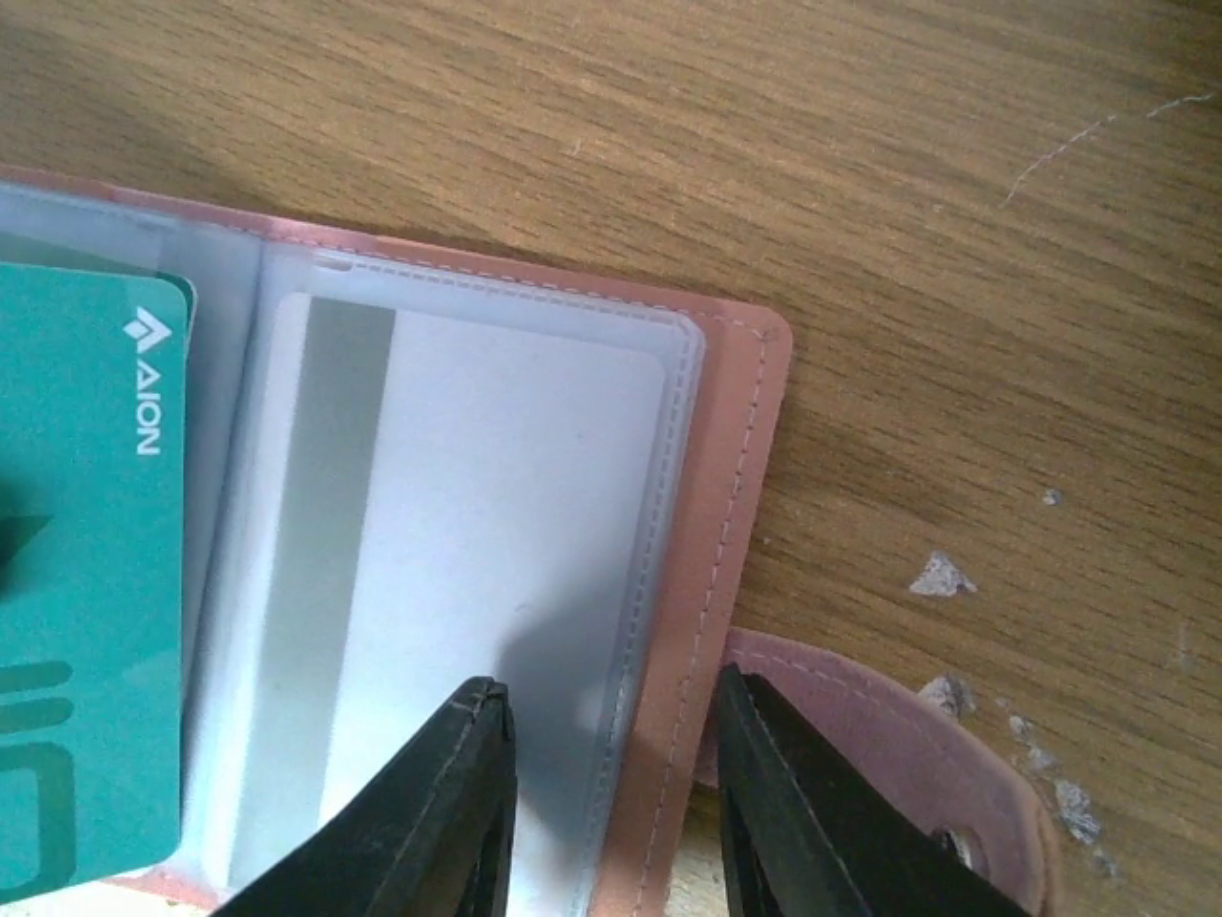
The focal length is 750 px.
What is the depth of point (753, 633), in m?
0.098
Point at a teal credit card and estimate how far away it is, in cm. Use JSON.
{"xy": [90, 342], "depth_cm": 8.9}
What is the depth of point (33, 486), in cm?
8.8
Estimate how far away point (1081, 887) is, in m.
0.093
